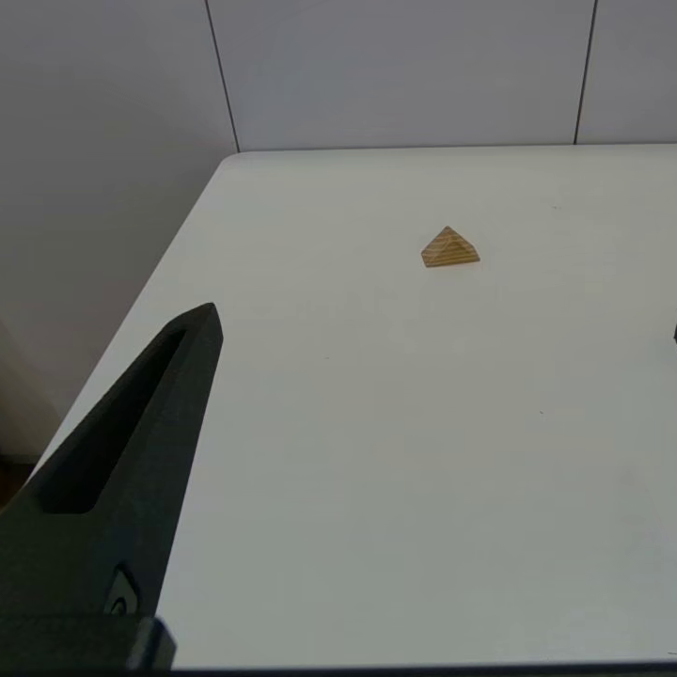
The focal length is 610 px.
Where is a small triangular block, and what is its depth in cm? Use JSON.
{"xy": [448, 252], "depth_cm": 52.5}
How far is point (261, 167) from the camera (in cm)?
68.8
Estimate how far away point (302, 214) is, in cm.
60.2
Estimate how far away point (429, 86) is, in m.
0.678
